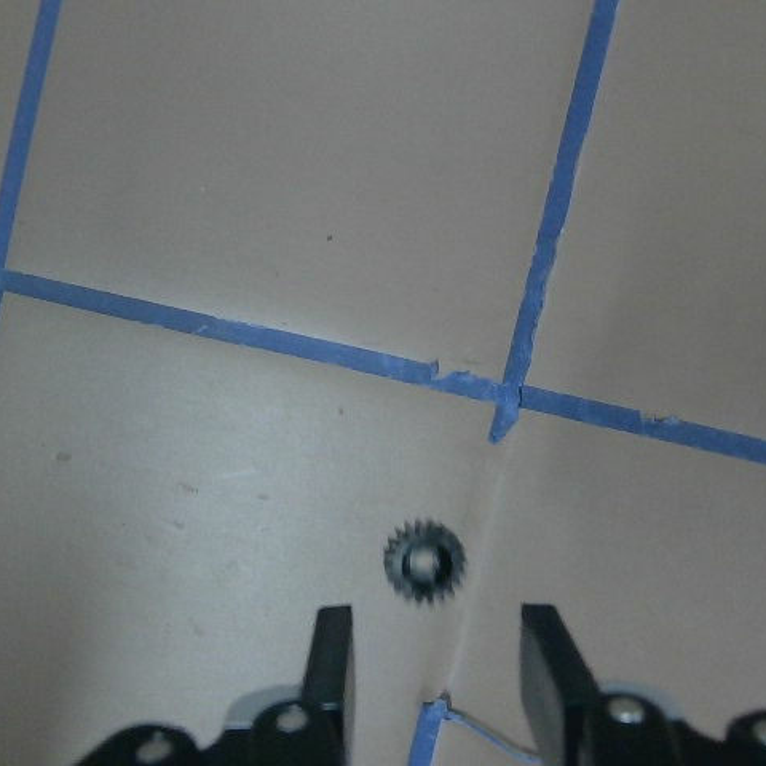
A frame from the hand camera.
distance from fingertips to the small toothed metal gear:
0.168 m
